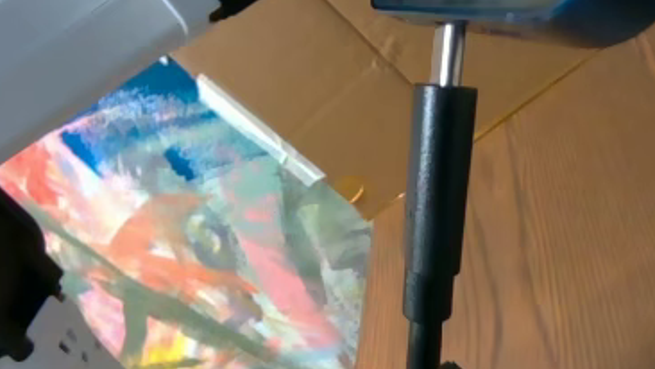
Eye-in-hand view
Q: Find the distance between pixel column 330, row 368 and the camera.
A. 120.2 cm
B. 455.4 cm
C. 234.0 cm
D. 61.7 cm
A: A
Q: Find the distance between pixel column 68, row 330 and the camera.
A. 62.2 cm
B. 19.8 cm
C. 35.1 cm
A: C
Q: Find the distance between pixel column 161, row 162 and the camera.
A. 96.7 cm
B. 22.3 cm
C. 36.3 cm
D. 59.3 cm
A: A
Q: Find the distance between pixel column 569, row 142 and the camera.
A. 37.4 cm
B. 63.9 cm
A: B
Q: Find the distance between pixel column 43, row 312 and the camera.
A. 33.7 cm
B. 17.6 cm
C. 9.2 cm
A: A
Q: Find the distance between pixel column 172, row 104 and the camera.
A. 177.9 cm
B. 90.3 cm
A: B
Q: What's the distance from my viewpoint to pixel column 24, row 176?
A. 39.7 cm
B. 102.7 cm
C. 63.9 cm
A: B
